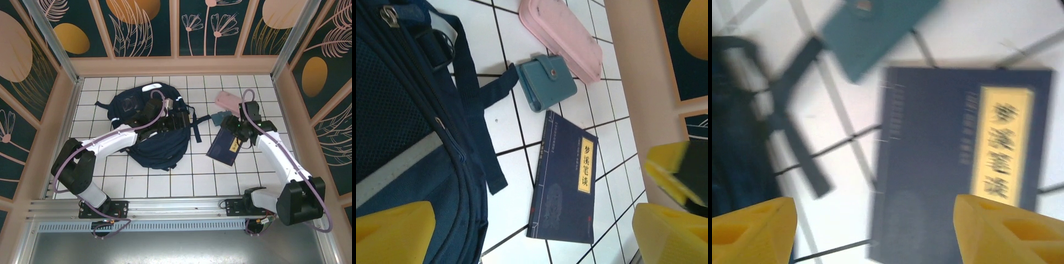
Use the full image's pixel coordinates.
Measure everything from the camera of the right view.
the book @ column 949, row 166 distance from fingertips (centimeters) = 12
